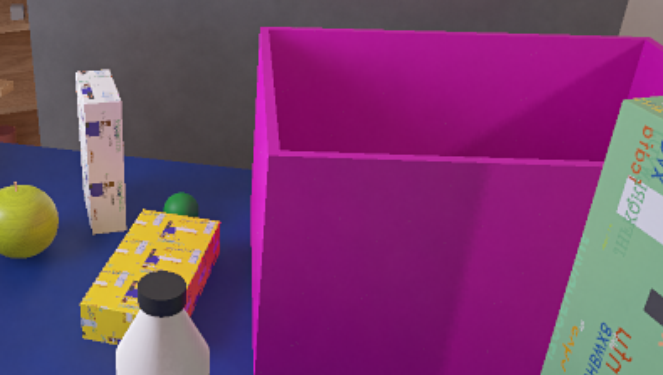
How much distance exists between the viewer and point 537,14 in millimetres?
1228

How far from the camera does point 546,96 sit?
0.862 m

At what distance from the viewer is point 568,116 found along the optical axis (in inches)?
34.50

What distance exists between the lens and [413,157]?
55.4cm

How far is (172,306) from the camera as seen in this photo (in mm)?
449

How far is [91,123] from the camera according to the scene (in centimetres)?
75.2

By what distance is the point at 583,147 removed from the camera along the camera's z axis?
897mm

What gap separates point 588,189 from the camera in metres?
0.575

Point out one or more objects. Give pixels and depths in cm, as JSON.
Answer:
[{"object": "box", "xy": [101, 150], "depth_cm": 77.0}]
